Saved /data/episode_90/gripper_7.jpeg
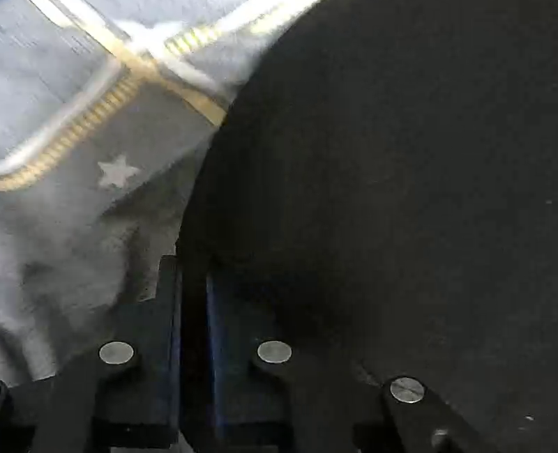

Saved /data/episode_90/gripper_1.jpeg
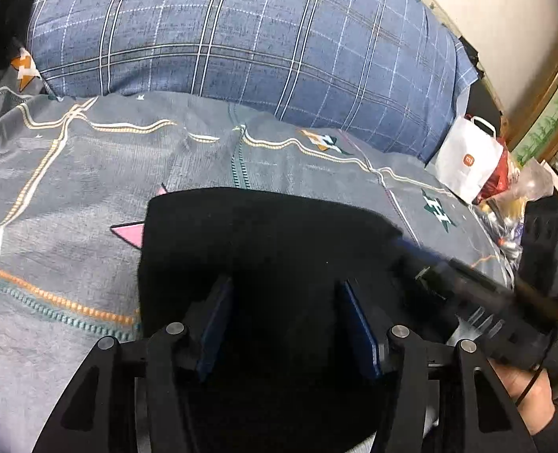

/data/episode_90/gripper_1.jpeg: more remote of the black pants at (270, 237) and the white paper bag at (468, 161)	white paper bag
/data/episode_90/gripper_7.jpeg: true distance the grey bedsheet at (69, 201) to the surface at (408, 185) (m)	0.130
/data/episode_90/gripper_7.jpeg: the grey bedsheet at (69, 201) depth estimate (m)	0.162
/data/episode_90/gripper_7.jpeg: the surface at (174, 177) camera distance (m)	0.165
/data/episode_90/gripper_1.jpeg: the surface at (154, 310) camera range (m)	0.105
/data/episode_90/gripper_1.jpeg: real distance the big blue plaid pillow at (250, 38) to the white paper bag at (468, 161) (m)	0.628
